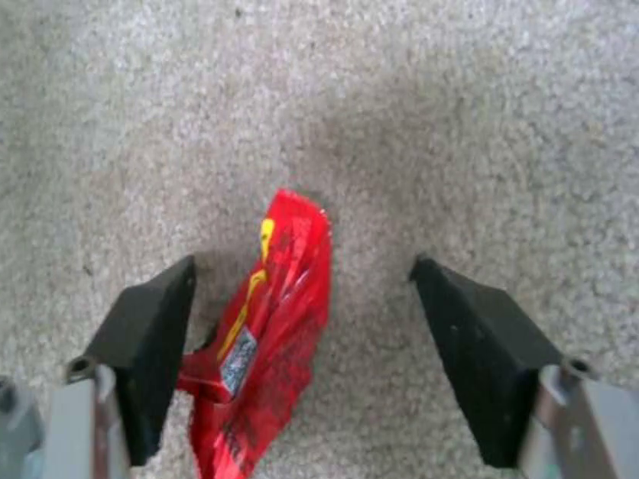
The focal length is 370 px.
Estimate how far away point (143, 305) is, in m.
0.097
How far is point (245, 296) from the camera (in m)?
0.121
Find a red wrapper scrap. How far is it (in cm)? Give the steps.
Position in the image: (245, 380)
Opposite edges: (215, 335), (305, 386)
Span in pixels = √((305 − 215)² + (386 − 335)²) = 103 px
Physical span ≈ 3.4 cm
Depth = focal length × physical span ÷ span in pixels = 370 × 3.4 ÷ 103 = 12.2 cm
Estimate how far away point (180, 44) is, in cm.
14.1
